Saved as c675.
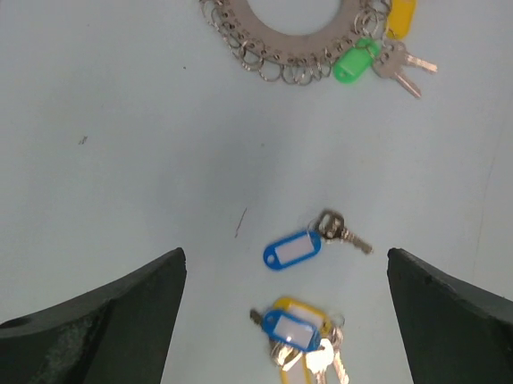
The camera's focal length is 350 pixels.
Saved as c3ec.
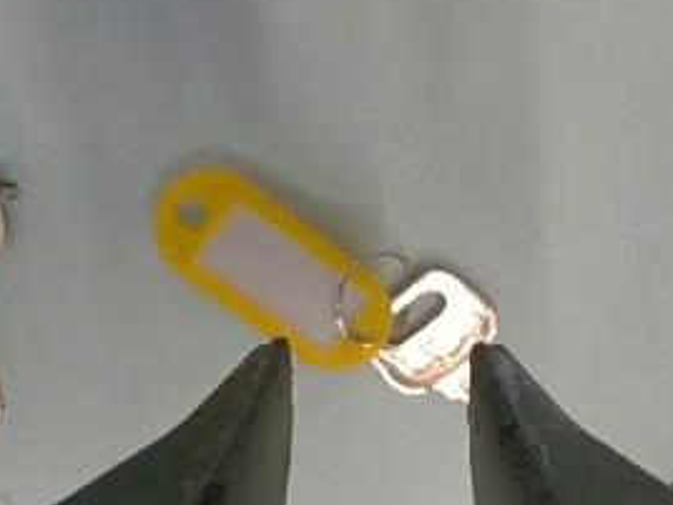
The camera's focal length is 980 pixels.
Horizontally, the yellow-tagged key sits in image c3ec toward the left.
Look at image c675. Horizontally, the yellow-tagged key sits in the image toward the right.
